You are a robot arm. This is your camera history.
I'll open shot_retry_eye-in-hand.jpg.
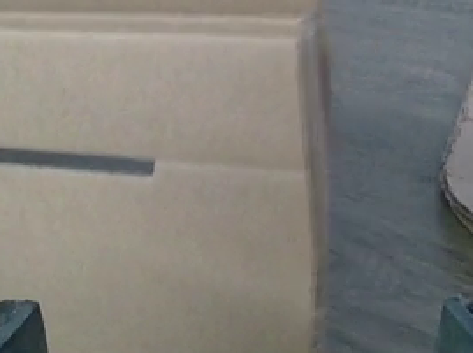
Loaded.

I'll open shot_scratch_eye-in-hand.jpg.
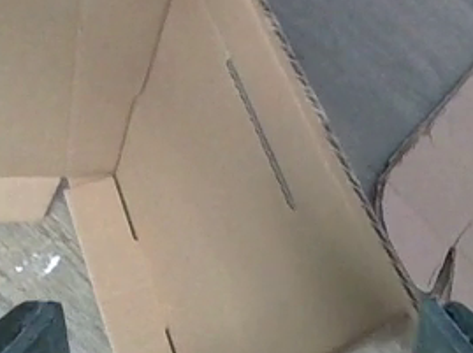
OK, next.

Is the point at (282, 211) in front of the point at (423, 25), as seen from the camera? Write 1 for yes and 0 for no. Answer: 1
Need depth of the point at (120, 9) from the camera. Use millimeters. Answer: 236 millimeters
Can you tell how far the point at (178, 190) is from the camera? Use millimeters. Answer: 290 millimeters
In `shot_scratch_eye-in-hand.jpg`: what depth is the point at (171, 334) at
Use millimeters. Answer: 371 millimeters
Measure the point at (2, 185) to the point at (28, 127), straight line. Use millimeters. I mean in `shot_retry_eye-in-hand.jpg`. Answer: 19 millimeters
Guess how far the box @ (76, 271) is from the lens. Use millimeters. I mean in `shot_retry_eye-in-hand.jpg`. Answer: 179 millimeters
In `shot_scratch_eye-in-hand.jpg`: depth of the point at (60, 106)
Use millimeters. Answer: 299 millimeters
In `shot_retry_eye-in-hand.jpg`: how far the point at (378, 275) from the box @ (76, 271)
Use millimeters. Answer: 194 millimeters
